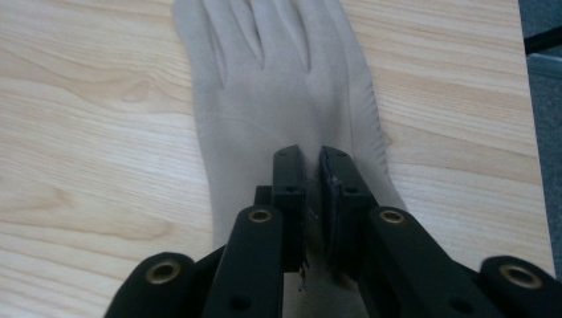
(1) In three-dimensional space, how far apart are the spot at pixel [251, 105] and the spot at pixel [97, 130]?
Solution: roughly 7.4 centimetres
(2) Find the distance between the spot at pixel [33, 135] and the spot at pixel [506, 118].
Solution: roughly 22.0 centimetres
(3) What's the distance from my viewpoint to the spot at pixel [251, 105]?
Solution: roughly 12.1 centimetres
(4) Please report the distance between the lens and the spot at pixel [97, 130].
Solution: roughly 13.3 centimetres
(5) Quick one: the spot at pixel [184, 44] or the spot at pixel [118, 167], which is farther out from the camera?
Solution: the spot at pixel [184, 44]
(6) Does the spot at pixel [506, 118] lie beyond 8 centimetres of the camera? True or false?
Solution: true
